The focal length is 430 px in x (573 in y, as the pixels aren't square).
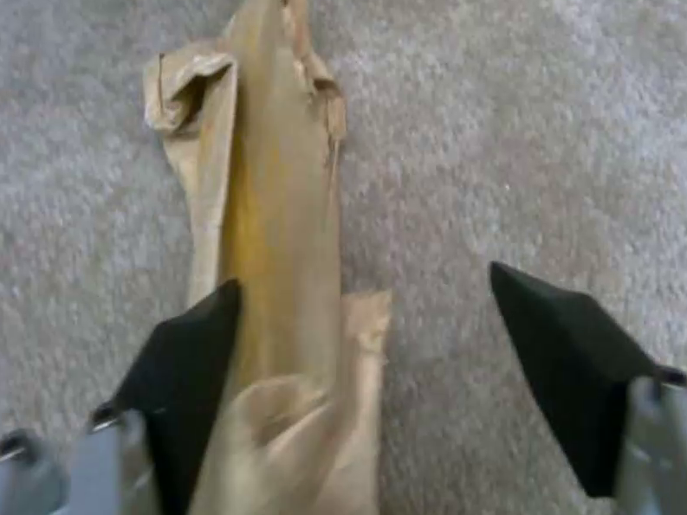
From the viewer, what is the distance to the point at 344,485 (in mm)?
138

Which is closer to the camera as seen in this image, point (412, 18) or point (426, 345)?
point (426, 345)

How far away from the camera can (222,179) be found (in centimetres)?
15.6

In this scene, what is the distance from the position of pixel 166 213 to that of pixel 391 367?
86 mm

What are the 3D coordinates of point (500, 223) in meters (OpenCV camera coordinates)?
(0.057, -0.009, 0.156)

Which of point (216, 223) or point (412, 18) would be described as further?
point (412, 18)

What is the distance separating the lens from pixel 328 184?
0.161 m

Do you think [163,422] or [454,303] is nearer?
[163,422]

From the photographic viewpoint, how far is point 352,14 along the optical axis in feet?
0.628

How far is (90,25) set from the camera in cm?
17.7

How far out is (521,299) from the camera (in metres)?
0.120

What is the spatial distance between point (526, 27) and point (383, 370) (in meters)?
0.143

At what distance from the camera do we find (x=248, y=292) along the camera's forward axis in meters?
0.155

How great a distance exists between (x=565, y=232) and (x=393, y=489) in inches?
3.69

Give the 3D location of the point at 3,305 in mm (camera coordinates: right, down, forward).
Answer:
(-106, 11, 130)

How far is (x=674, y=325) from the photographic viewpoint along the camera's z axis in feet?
0.479

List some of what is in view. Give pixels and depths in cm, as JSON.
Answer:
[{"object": "tan wrapper", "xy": [274, 227], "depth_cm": 15.8}]

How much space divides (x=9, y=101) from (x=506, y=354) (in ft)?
0.635
